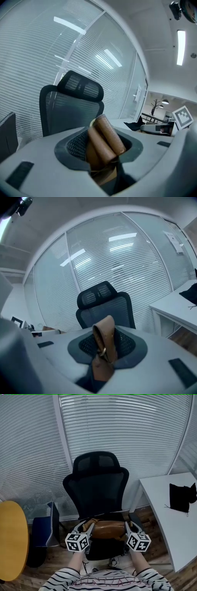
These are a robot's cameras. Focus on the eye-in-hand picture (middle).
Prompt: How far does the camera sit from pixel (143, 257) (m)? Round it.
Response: Depth: 0.48 m.

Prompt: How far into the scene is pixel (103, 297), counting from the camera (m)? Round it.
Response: Approximately 0.49 m.

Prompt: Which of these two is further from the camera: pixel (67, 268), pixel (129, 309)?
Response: I'd go with pixel (67, 268).

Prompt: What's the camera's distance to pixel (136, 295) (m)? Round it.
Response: It's 0.53 m away.

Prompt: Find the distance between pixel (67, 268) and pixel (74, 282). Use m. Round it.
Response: Straight line: 0.24 m.

